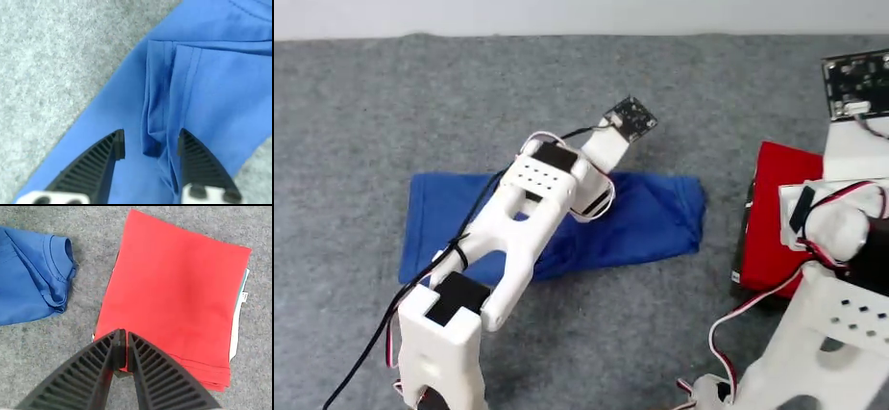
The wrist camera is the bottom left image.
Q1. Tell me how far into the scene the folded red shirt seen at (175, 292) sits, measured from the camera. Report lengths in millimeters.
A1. about 281 millimeters

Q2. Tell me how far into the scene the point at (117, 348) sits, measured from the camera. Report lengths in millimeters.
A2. about 125 millimeters

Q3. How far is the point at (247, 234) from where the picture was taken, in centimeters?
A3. about 39.1 centimeters

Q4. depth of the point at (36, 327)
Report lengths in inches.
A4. about 12.1 inches

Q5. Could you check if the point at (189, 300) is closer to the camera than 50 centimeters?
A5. yes

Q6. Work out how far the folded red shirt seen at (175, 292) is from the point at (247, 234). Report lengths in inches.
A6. about 7.8 inches

